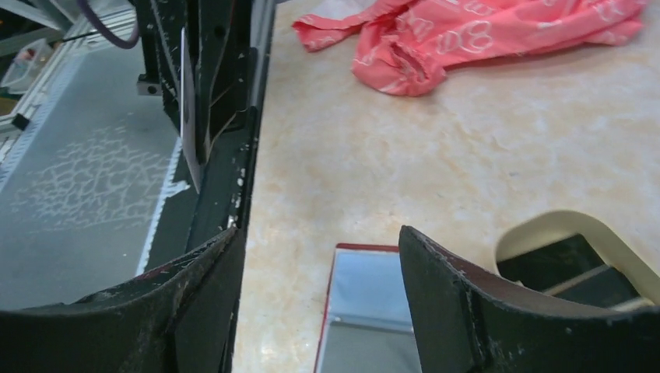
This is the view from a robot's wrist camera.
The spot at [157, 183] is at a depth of 490mm.
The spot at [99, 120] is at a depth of 622mm.
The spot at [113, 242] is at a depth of 450mm.
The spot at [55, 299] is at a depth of 422mm.
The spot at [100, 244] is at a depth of 453mm.
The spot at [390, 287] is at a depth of 324mm.
